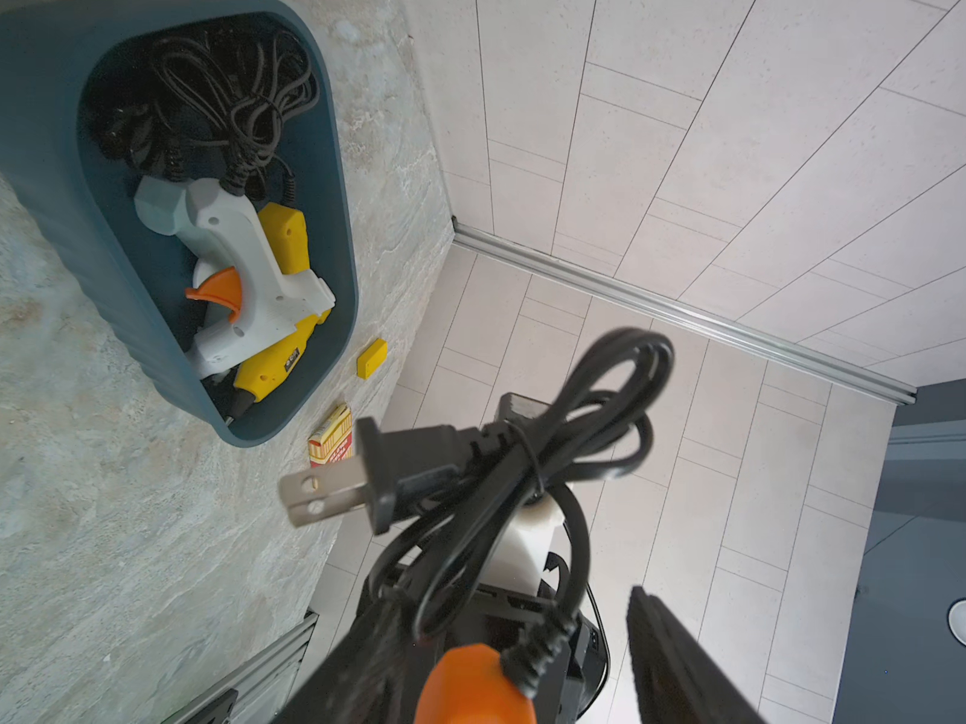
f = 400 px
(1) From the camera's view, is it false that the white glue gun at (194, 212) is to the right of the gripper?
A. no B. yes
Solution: B. yes
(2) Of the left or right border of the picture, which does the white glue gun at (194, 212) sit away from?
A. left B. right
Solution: B. right
